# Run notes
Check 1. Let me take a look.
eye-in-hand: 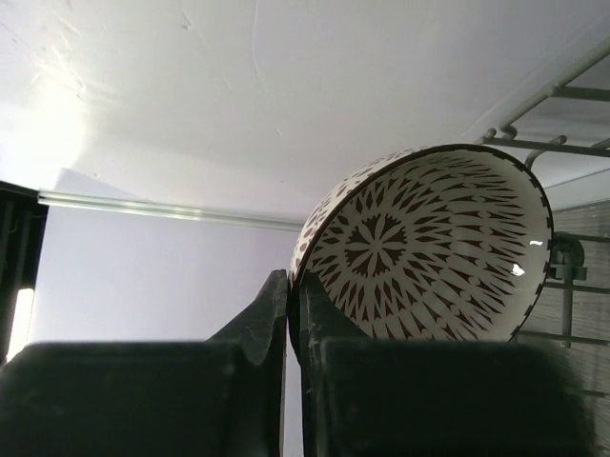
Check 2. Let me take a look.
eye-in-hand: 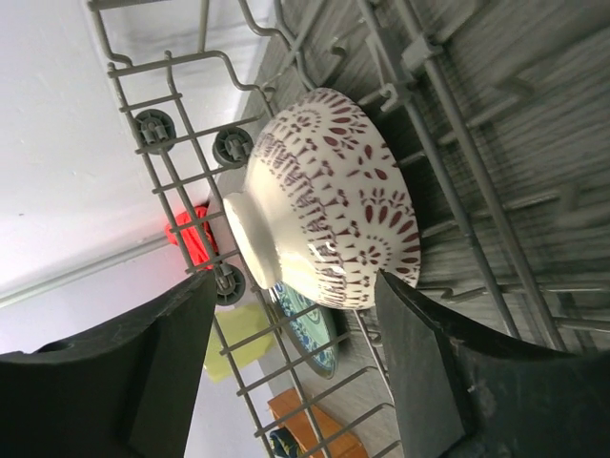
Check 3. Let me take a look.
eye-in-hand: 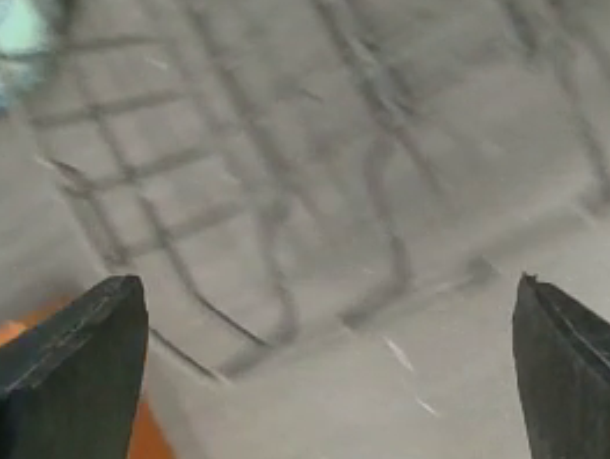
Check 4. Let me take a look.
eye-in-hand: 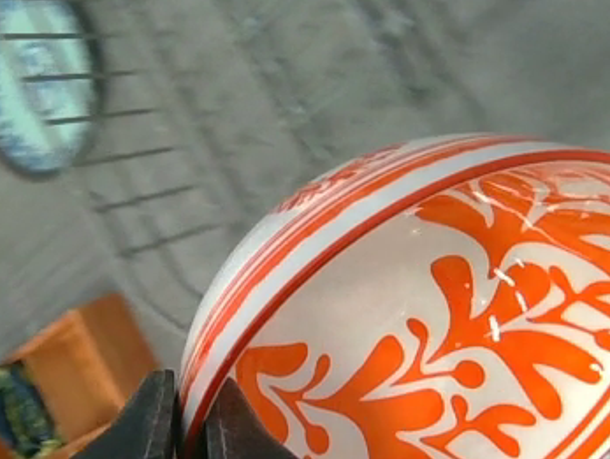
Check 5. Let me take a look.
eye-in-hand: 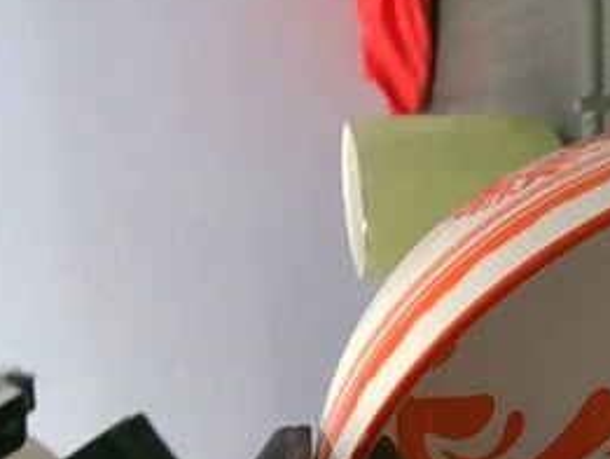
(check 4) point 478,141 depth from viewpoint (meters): 0.129
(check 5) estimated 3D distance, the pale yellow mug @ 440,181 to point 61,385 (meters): 0.606
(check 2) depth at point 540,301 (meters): 0.115
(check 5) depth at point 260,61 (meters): 0.917
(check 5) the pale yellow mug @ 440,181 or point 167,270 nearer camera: pale yellow mug @ 440,181
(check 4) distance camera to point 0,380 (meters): 0.547
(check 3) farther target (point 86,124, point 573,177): point 86,124
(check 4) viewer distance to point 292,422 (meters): 0.166
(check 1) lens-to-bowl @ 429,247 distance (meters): 0.174
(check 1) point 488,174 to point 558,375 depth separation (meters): 0.111
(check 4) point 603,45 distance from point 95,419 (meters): 0.443
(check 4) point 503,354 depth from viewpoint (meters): 0.177
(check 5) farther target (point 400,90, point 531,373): point 400,90
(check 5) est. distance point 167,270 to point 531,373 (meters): 0.802
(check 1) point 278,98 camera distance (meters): 0.210
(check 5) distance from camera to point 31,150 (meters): 0.908
